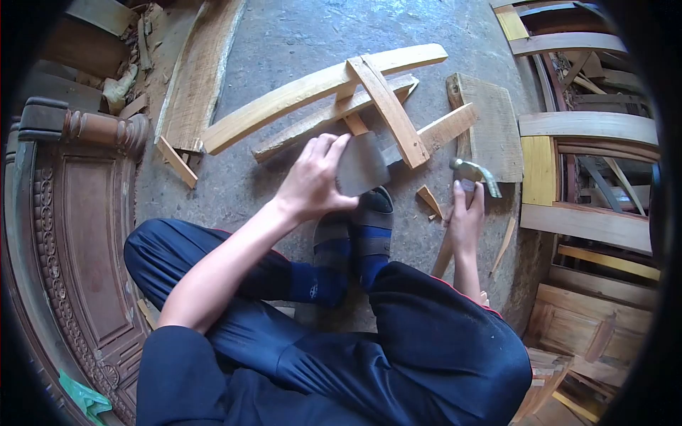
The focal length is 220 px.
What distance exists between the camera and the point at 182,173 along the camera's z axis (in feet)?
1.626

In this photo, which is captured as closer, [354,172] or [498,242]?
[354,172]

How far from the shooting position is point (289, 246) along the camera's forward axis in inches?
22.06

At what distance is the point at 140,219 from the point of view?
1.632 ft

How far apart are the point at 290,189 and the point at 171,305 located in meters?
0.238

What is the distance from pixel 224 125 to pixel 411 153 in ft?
0.971

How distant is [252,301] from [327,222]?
265 millimetres

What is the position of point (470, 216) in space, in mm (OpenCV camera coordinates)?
(233, 4, 329)

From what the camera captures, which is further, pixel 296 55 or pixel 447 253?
pixel 296 55

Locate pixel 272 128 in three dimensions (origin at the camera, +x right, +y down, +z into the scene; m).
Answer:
(-0.166, -0.225, 0.526)

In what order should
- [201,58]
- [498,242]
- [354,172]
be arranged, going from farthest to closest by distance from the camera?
[498,242] → [201,58] → [354,172]

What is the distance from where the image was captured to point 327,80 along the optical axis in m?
0.305

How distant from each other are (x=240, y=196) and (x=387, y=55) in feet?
1.560

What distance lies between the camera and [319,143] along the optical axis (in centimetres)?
31.0

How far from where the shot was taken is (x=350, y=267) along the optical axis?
515mm

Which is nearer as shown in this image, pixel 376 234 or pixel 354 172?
pixel 354 172

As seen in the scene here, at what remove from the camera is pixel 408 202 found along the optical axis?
1.897 feet

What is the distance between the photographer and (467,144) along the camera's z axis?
0.535 m

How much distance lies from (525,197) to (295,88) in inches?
33.46

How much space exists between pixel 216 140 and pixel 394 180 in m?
0.443

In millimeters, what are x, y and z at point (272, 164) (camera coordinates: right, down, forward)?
(-161, -126, 527)

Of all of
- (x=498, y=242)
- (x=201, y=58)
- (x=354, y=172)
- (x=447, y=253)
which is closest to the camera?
(x=354, y=172)

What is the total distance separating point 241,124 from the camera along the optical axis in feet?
0.956
